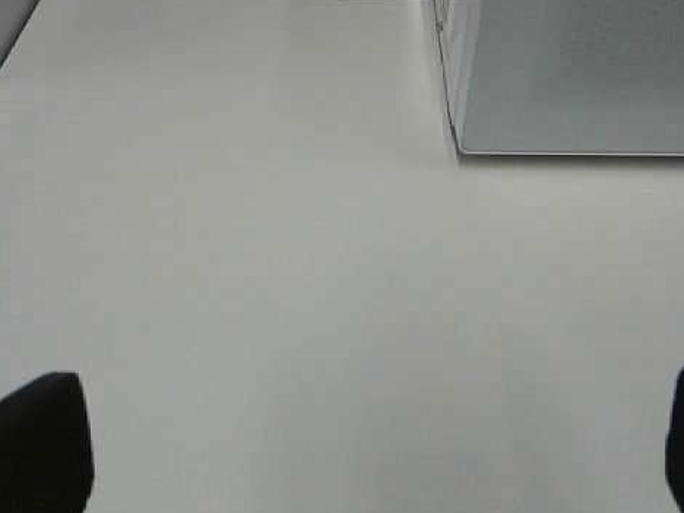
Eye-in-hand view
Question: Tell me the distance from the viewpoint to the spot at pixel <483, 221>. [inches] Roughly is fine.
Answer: That's 17 in.

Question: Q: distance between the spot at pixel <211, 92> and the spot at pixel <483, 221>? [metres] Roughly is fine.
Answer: Around 0.22 m.

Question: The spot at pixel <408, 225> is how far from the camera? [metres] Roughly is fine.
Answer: 0.43 m.

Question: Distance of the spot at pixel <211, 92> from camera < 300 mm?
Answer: no

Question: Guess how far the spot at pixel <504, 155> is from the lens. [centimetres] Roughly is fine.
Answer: The spot at pixel <504, 155> sits about 46 cm away.

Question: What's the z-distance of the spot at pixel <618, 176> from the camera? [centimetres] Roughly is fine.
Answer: The camera is 44 cm from the spot at pixel <618, 176>.

